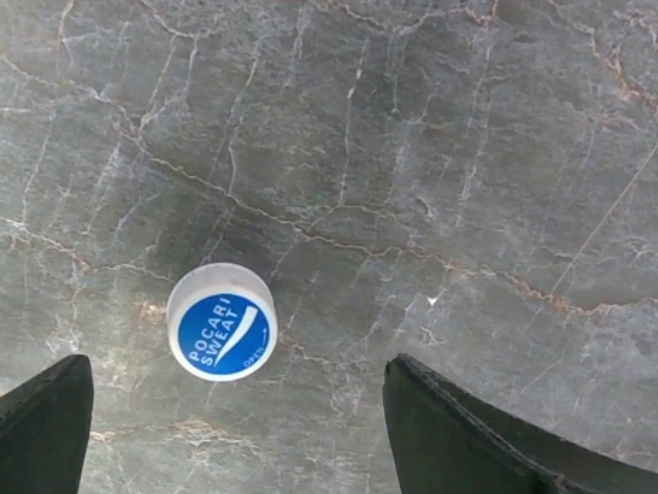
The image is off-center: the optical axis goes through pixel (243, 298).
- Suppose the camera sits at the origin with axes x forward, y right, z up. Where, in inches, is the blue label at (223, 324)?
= 6.3, -0.2, -0.3
